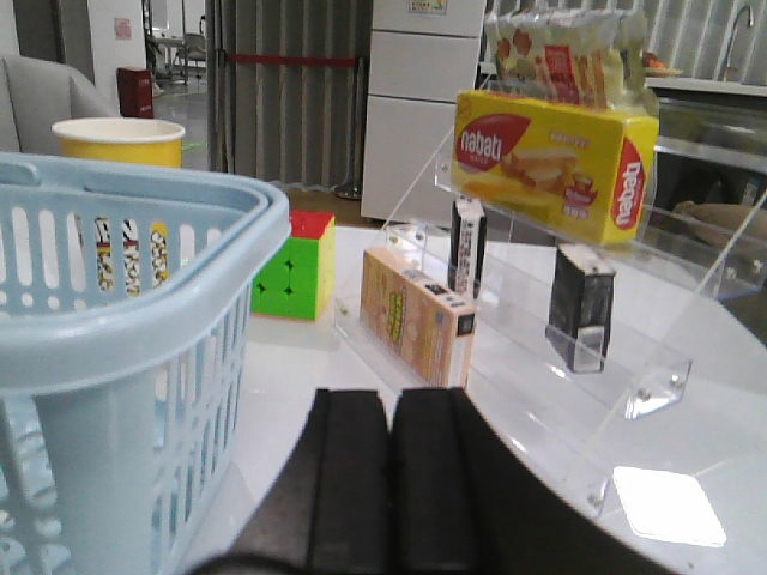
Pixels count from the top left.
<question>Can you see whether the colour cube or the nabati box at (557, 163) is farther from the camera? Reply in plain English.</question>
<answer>Comparing the nabati box at (557, 163) and the colour cube, the more distant object is the colour cube.</answer>
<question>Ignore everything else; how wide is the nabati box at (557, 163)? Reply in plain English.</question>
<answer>The physical width of the nabati box at (557, 163) comes out to 9 centimetres.</answer>
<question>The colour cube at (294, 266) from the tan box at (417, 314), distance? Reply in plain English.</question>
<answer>The direct distance between the colour cube and the tan box at (417, 314) works out to 16 centimetres.</answer>
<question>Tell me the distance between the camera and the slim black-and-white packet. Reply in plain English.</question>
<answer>The estimated depth of the slim black-and-white packet from the camera is 50 centimetres.</answer>
